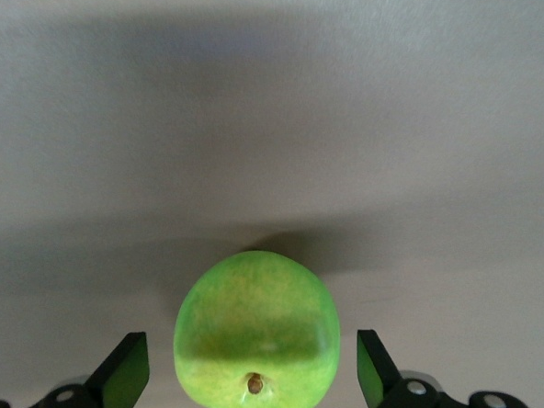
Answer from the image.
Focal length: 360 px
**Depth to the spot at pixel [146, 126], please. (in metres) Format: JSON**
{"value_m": 0.167}

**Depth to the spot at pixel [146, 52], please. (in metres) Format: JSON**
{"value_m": 0.153}

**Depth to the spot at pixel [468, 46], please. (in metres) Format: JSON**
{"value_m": 0.150}

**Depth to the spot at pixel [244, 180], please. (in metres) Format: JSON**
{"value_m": 0.179}

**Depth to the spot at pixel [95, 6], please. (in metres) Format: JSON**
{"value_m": 0.146}

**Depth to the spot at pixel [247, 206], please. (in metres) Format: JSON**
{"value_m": 0.185}

